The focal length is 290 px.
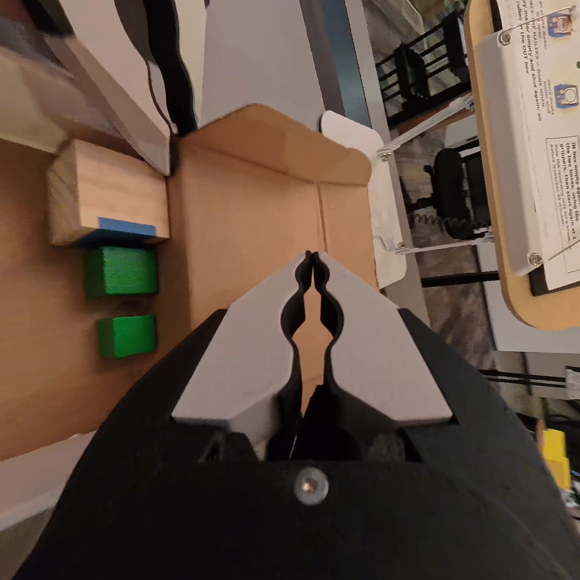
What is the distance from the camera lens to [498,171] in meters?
0.255

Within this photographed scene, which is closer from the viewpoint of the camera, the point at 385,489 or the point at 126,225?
the point at 385,489

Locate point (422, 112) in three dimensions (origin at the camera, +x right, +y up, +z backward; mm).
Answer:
(768, 1019, -1609)

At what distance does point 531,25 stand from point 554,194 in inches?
6.03

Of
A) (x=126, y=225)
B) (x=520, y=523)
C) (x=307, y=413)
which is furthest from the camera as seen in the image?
(x=307, y=413)

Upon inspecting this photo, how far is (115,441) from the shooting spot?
63 millimetres

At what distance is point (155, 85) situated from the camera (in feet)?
0.664

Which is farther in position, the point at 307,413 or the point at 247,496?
the point at 307,413

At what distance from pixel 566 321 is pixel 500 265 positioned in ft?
0.287

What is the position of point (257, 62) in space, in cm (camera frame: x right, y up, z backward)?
(-2.9, 21.2, -27.2)

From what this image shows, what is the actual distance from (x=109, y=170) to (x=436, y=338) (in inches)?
6.08

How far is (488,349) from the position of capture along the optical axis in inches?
157.80

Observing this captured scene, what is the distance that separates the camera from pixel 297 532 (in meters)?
0.045

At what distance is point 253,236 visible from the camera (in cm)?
17.2

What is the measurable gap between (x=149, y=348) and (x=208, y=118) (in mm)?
177

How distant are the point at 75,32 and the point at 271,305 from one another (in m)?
0.107

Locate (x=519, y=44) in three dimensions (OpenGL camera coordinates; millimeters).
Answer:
(205, 220, -241)

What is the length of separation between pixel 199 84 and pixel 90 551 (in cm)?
16.8

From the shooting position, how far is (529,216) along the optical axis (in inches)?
9.46

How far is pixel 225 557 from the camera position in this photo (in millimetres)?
44

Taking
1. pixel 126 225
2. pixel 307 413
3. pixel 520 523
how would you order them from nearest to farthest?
pixel 520 523, pixel 126 225, pixel 307 413

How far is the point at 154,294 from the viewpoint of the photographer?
171 millimetres
